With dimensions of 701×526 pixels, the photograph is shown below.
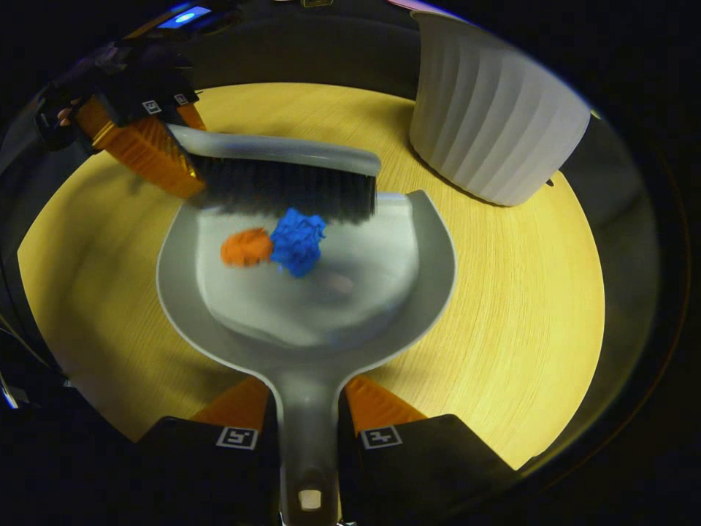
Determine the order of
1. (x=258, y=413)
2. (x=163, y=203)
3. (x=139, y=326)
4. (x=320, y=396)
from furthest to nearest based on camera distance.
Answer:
(x=163, y=203), (x=139, y=326), (x=320, y=396), (x=258, y=413)

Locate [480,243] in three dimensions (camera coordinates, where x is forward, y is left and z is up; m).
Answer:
(0.198, -0.126, 0.021)

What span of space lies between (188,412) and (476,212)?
12.96 inches

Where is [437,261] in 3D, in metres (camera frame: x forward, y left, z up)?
(0.159, -0.062, 0.002)

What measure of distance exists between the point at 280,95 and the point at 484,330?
0.518 metres

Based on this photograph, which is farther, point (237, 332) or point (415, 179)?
point (415, 179)

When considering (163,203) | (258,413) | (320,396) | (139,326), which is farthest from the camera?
(163,203)

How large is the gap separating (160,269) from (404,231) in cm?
19.0

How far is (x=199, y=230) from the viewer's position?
0.171 m

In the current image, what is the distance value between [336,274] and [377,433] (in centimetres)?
12.6

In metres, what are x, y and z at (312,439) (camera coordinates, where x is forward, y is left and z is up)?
(0.076, 0.012, -0.090)

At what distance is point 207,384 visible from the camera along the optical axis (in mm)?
122

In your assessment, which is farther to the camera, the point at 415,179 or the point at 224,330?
the point at 415,179

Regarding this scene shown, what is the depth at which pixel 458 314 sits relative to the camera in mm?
164

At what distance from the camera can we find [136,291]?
141 millimetres

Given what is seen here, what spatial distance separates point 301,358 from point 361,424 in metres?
0.074

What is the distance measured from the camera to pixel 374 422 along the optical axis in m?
0.079

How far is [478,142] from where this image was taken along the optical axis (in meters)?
0.162

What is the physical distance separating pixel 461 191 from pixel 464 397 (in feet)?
0.733

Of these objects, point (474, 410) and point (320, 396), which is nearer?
point (320, 396)

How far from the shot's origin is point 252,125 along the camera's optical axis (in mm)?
265

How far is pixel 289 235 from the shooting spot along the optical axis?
0.574 feet

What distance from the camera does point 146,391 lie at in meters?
0.103
